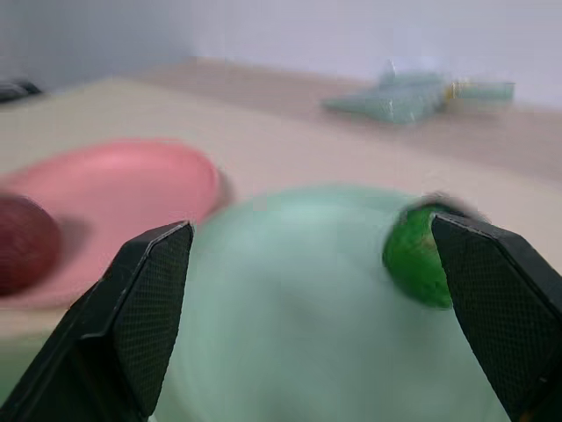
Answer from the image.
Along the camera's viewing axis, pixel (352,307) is 18.5 centimetres out.
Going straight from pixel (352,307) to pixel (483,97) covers 33.8 centimetres.
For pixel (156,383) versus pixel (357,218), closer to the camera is pixel (156,383).
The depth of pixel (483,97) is 39.1 centimetres.
